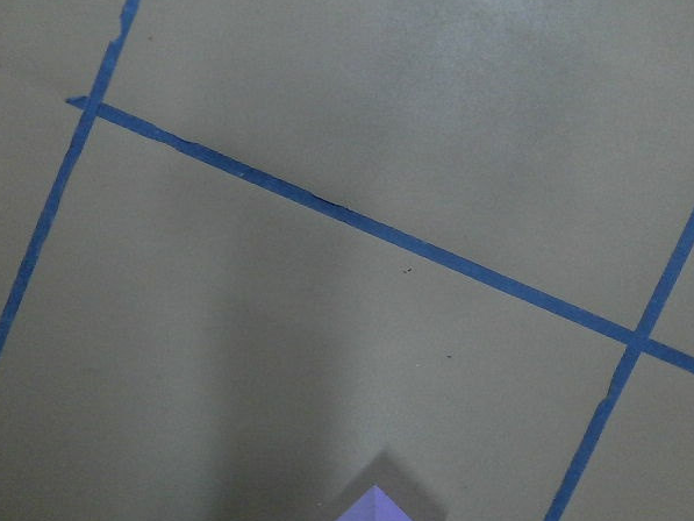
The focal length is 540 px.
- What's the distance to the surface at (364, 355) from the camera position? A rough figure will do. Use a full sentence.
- From the viewpoint of this photo, the surface at (364, 355) is 36 cm away.
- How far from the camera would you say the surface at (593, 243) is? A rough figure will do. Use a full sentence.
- The surface at (593, 243) has a depth from the camera of 35 cm.
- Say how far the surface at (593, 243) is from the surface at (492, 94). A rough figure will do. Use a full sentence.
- In the real scene, the surface at (593, 243) and the surface at (492, 94) are separated by 12 cm, point to point.
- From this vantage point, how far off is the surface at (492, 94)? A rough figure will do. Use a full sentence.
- The camera sees the surface at (492, 94) at a depth of 35 cm.
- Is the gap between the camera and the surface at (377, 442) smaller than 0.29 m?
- No.
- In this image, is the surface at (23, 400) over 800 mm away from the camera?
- No.
